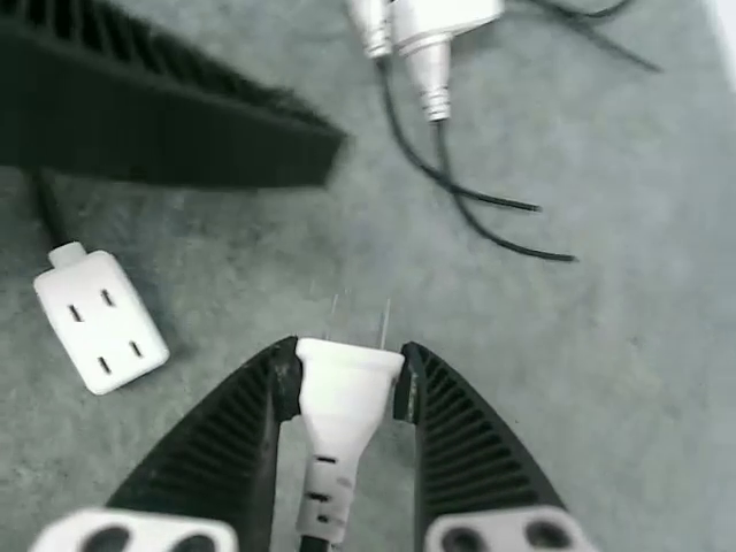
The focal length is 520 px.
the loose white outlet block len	6 centimeters
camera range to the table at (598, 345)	31 centimeters
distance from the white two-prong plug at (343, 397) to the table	24 centimeters
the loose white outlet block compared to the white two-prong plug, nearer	The white two-prong plug
